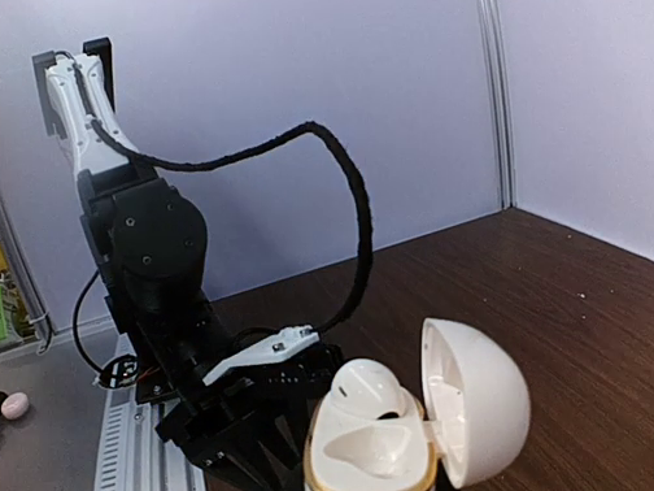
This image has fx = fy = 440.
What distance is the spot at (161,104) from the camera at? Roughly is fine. It's roughly 68 cm from the lens.
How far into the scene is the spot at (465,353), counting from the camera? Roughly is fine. Its depth is about 7 cm.
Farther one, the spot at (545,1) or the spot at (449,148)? The more distant is the spot at (449,148).
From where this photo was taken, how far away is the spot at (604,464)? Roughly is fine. Maybe 30 cm.
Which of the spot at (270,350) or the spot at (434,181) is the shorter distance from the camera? The closer one is the spot at (270,350).
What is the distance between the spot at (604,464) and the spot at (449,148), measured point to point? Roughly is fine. It comes to 71 cm.
